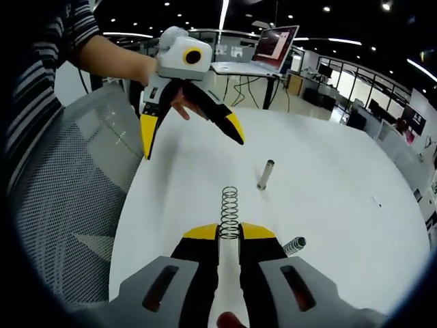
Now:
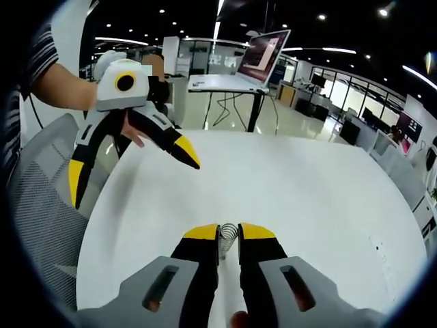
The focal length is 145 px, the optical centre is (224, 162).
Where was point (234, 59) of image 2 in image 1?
[240, 49]
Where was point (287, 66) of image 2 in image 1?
[294, 56]
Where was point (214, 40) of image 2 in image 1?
[219, 31]
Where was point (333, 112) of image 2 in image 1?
[340, 102]
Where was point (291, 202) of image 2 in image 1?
[306, 157]
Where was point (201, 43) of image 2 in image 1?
[206, 34]
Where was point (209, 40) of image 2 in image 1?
[215, 31]
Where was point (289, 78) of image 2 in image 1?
[296, 67]
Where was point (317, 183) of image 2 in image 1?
[325, 148]
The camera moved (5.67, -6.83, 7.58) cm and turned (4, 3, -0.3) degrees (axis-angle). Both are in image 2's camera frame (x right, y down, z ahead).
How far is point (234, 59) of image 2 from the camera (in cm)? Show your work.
In image 1: (240, 49)
Lens distortion: too large to triangulate
Depth by eye ≈ 407.3 cm
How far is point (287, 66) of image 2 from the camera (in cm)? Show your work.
In image 1: (294, 56)
Lens distortion: too large to triangulate
Depth by eye ≈ 425.0 cm
